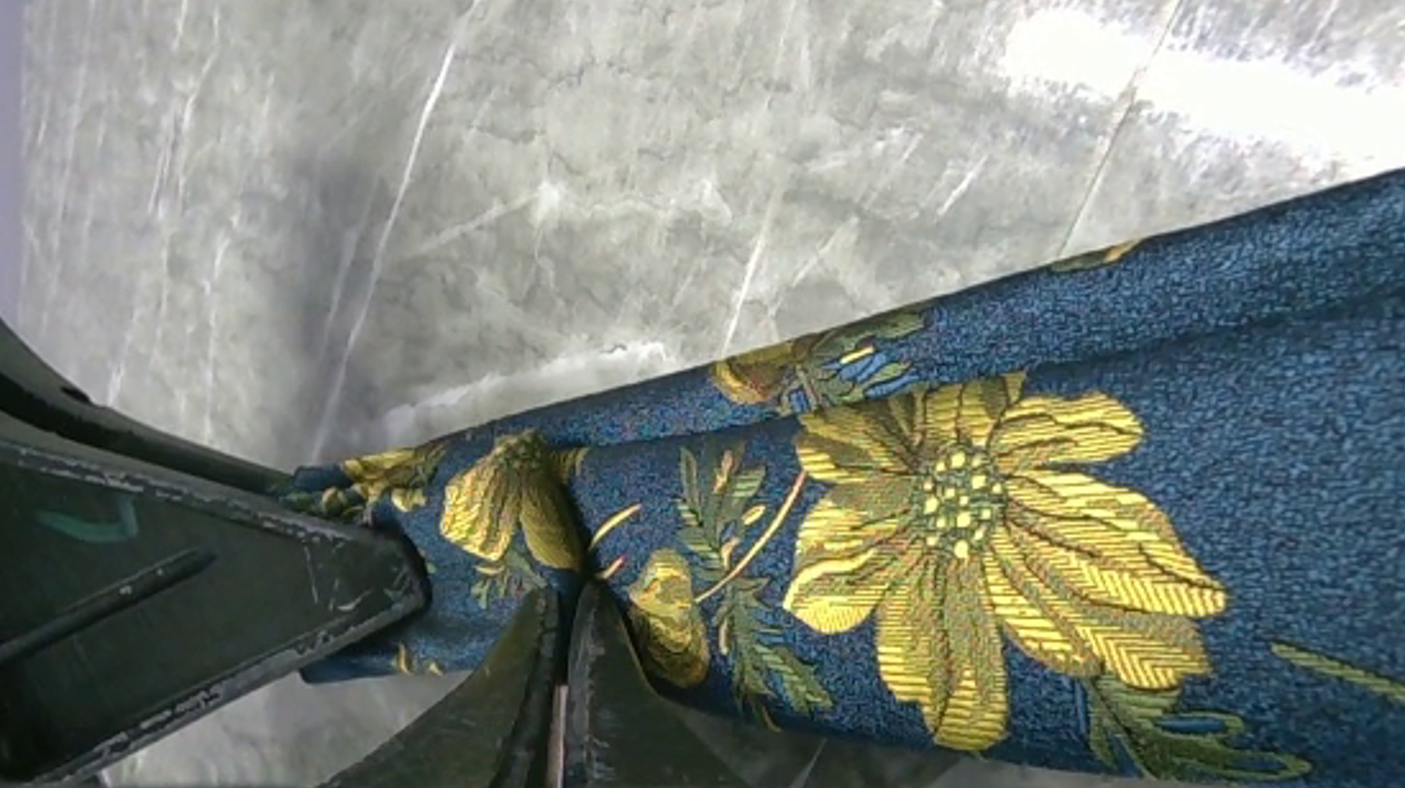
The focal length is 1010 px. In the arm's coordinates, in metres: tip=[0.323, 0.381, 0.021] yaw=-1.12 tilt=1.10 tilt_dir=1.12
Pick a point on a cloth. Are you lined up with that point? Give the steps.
Cloth: pixel (973, 523)
Spot straight below the gripper: (619, 607)
Offset right in the picture ≈ 0.067 m
Offset up in the picture ≈ 0.020 m
Picture right, in the arm's axes = (cos(yaw), sin(yaw)) = (cos(-1.12), sin(-1.12)) = (0.436, -0.900)
Picture up, in the arm's axes = (-sin(yaw), cos(yaw)) = (0.900, 0.436)
Move = offset right * picture right + offset up * picture up = 0.067 * (0.436, -0.900) + 0.020 * (0.900, 0.436) = (0.047, -0.052) m
Target = tip + move = (0.323, 0.381) + (0.047, -0.052) = (0.370, 0.329) m
Distance to move = sqrt(0.047^2 + (-0.052)^2) = 0.070 m
Lined up (within 0.02 m)? 0.070 >= 0.02, so no
